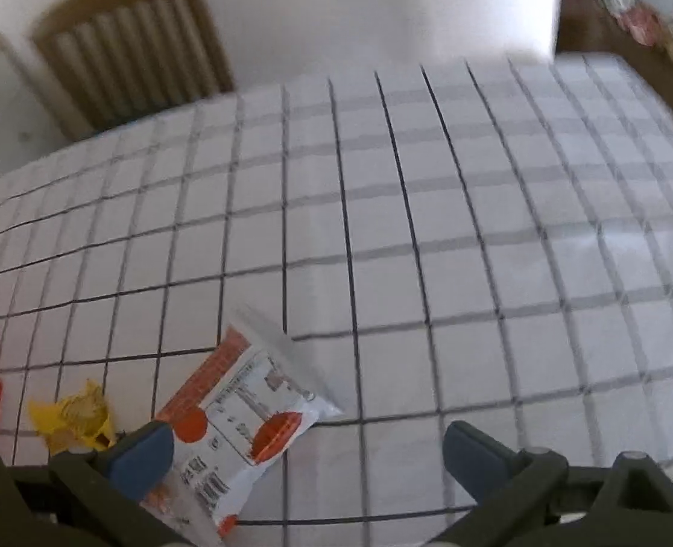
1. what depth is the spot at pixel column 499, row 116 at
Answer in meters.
0.288 m.
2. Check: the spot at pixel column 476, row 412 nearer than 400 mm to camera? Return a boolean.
True
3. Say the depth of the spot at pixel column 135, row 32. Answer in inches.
30.6 in.
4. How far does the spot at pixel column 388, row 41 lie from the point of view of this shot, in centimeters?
92.0 cm.
